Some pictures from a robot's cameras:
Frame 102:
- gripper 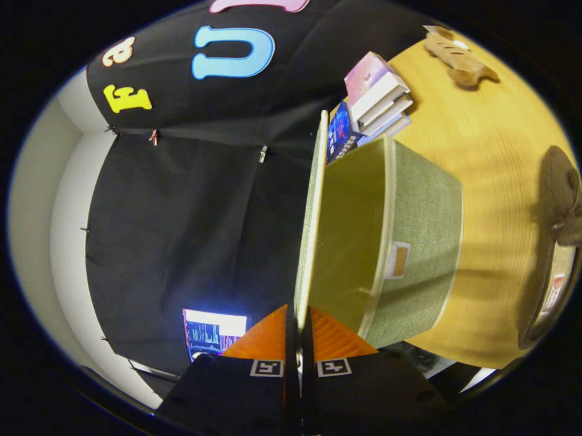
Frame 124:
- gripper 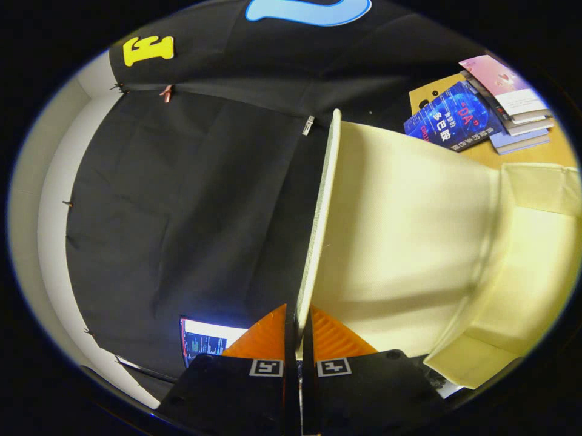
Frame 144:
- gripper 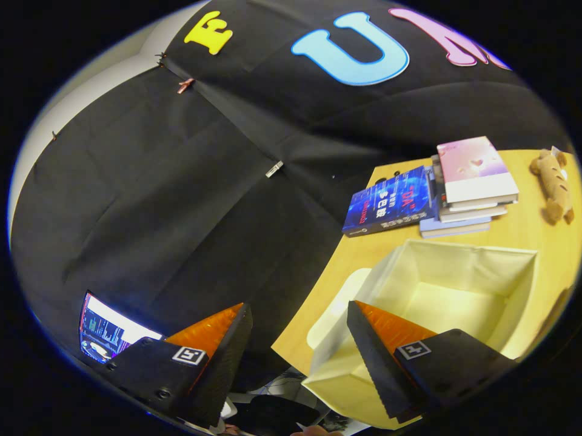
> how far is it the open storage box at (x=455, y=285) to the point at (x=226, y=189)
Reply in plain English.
Taking depth into account, the open storage box at (x=455, y=285) and the point at (x=226, y=189) are 0.843 meters apart.
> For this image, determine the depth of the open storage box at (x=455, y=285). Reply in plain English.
The open storage box at (x=455, y=285) sits 0.227 meters from the camera.
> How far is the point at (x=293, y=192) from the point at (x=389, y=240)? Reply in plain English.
Measured in 3D, the distance from the point at (x=293, y=192) to the point at (x=389, y=240) is 0.614 meters.
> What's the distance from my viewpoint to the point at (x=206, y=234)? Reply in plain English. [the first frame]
From where the picture was taken, the point at (x=206, y=234) is about 0.959 meters away.
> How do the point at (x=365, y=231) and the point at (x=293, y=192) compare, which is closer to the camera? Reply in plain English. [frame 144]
Between the point at (x=365, y=231) and the point at (x=293, y=192), the one closer to the camera is the point at (x=365, y=231).
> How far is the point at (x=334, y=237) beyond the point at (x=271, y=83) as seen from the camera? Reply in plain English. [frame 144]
The range offset of the point at (x=334, y=237) beyond the point at (x=271, y=83) is 0.482 meters.
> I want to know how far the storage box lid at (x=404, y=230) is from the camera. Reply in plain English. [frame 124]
The distance between the lens and the storage box lid at (x=404, y=230) is 0.152 meters.
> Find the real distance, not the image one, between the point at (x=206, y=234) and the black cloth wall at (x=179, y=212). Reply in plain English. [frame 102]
The direct distance between the point at (x=206, y=234) and the black cloth wall at (x=179, y=212) works out to 0.206 meters.
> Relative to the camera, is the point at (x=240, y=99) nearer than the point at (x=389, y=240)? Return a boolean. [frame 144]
false
